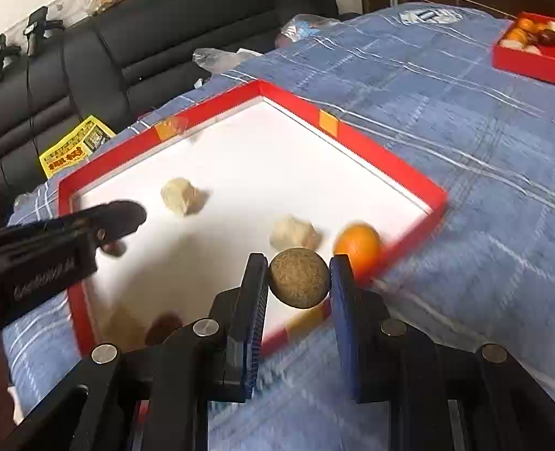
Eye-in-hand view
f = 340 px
I need the depth offset of pixel (74,157) relative to pixel (201,199), please. Answer in cm. Round it. -> 53
What's the distance to pixel (495,101) from the camera position? Answer in cm. Round it. -> 30
Which object, pixel (233,421) or pixel (482,169), has more distance to the camera? -> pixel (482,169)
